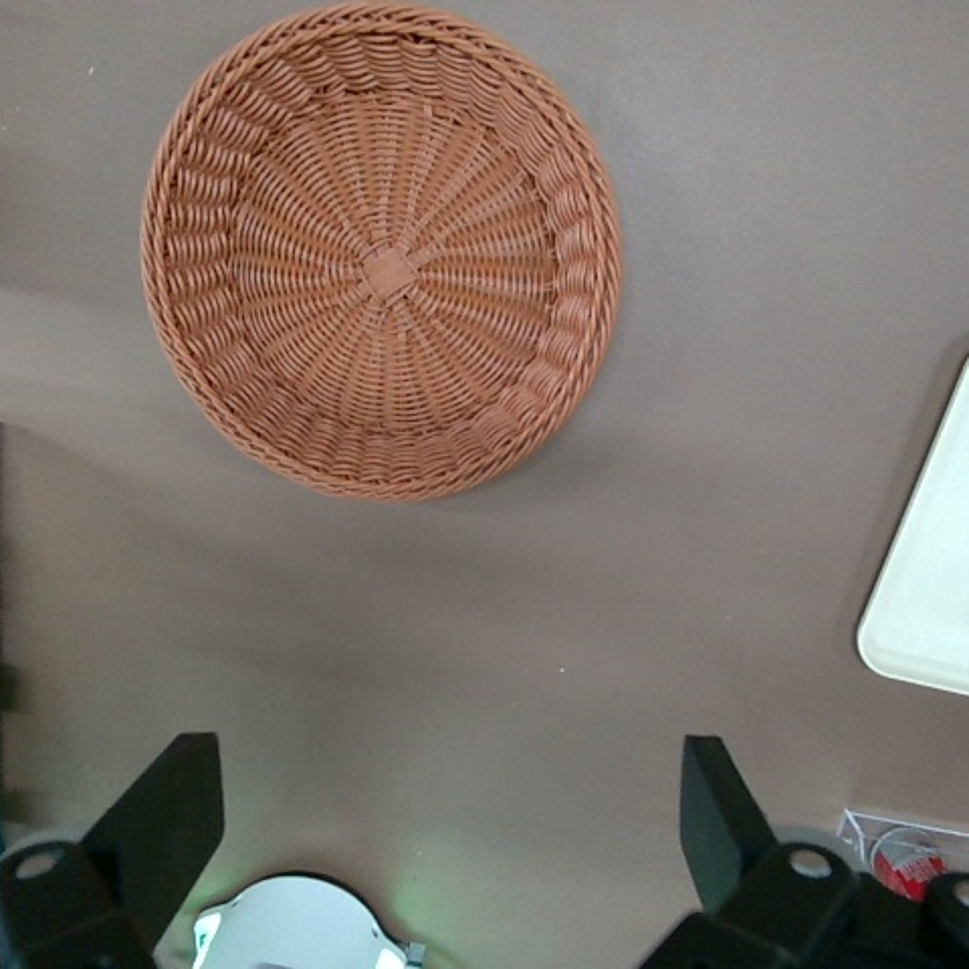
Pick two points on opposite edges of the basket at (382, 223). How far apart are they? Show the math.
True size ≈ 29.0 cm
Edge pixels: (144, 252), (618, 252)
Apparent size = 618 - 144 = 474 px
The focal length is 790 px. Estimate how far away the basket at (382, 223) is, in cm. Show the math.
Depth = focal length × true size / apparent size = 790 × 29.0 / 474 = 48.3 cm
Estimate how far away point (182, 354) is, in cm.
49.3
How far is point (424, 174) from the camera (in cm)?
49.9
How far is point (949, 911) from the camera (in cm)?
9.3
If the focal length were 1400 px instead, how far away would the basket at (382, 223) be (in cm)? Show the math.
Depth = focal length × true size / apparent size = 1400 × 29.0 / 474 = 85.7 cm
